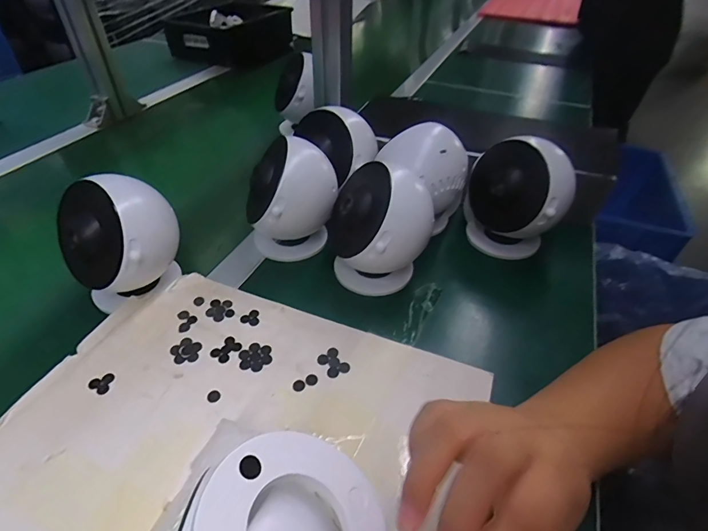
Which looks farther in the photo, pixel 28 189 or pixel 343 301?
pixel 28 189

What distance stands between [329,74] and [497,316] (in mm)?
367

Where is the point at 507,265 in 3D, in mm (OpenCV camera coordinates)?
(176, 0, 470)

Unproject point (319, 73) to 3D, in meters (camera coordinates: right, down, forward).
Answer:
(-0.045, -0.252, 0.540)

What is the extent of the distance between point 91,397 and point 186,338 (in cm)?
8.4

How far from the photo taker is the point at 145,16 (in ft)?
4.493

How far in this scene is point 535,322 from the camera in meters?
0.436

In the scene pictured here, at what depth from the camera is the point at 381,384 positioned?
0.352 metres

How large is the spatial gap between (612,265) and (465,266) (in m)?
0.445

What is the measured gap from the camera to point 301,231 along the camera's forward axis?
44.3cm

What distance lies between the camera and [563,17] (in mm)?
1505

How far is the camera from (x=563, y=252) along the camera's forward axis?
469 mm

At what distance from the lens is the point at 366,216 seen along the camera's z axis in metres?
0.382

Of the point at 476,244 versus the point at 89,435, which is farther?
the point at 476,244

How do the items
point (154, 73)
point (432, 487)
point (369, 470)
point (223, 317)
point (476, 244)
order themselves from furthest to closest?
point (154, 73) → point (476, 244) → point (223, 317) → point (369, 470) → point (432, 487)

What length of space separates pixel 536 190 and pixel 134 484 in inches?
17.13

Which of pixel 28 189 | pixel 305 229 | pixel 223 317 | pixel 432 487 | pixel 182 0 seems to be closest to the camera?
pixel 432 487

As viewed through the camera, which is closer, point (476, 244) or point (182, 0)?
point (476, 244)

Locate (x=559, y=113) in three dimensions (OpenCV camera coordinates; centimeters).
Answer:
(45.2, -33.5, 90.6)

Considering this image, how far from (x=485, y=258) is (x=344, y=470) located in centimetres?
33.7

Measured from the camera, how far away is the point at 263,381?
350 millimetres

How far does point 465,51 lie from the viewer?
105.6 centimetres

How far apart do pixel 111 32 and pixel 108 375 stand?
1359 millimetres
